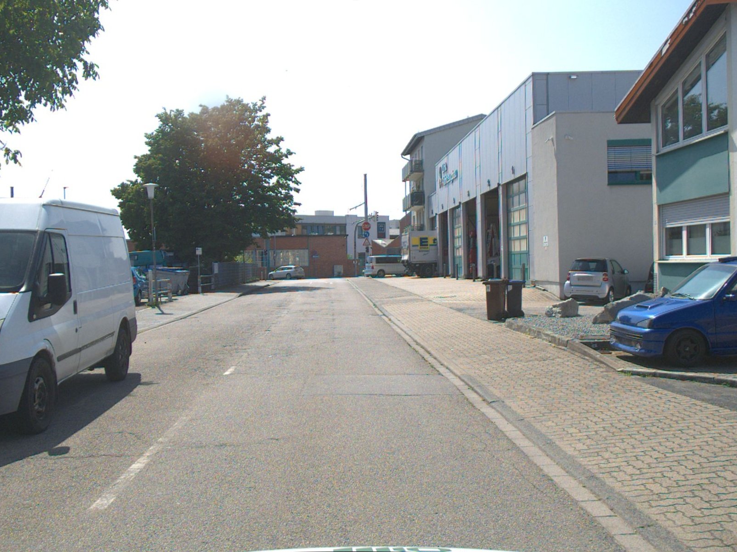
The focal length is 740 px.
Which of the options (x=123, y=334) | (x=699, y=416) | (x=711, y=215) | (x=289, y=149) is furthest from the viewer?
(x=289, y=149)

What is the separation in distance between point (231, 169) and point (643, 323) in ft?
138

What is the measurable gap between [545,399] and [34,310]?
532cm

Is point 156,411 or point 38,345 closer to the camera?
point 38,345

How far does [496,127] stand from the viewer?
125 feet

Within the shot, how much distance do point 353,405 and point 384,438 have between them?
1.59 meters

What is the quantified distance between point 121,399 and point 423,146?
2296 inches

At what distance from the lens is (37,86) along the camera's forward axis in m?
15.1

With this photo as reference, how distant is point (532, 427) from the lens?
22.8 ft

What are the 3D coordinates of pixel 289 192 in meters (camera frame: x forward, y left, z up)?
(50.82, 5.42, 5.47)

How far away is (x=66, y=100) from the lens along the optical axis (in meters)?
15.8

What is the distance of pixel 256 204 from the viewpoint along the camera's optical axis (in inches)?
1936

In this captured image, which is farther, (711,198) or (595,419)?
(711,198)

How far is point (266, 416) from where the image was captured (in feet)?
25.1

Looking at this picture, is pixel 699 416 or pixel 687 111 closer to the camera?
pixel 699 416

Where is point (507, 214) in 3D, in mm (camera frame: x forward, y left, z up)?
(37334, -6948, 2928)

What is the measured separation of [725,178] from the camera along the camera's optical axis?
16.6m

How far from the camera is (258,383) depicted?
382 inches

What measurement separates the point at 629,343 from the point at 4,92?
12164 millimetres

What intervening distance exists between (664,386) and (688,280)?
3005mm

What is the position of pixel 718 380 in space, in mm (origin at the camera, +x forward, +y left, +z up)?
(9090, -4226, -1201)

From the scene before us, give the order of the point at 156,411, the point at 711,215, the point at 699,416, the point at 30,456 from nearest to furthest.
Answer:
the point at 30,456 < the point at 699,416 < the point at 156,411 < the point at 711,215

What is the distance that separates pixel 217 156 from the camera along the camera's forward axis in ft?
166
